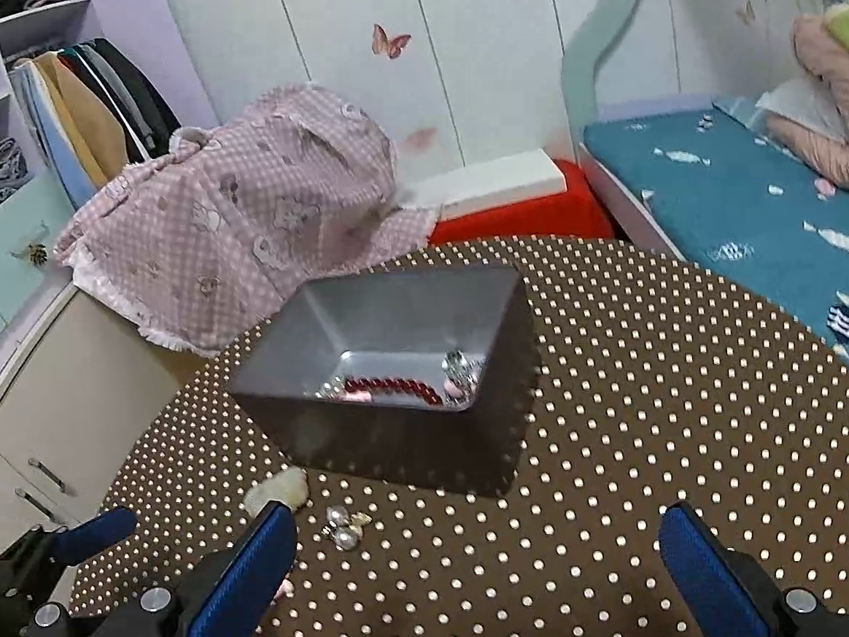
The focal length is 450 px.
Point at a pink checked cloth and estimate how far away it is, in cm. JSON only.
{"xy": [199, 238], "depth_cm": 70.4}
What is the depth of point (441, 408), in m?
0.17
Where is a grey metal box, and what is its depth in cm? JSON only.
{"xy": [373, 324], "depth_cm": 28.0}
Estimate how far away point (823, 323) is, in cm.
55.3
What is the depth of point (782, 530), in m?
0.16
